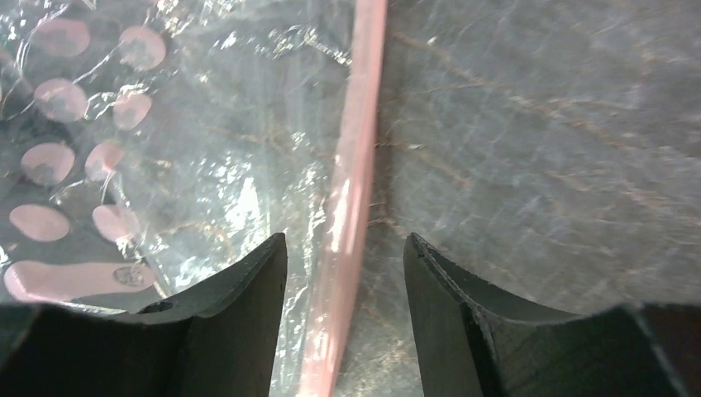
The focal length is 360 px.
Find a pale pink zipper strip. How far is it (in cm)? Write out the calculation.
Position in the image: (334, 291)
Edge pixels: (329, 196), (369, 202)
Span in pixels = √((369 − 329)² + (202 − 196)²) = 40 px
True span ≈ 2.2 cm
Depth = focal length × true span ÷ span in pixels = 360 × 2.2 ÷ 40 = 19.8 cm
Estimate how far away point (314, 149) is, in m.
0.20
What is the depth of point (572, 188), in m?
0.17
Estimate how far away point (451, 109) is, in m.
0.18
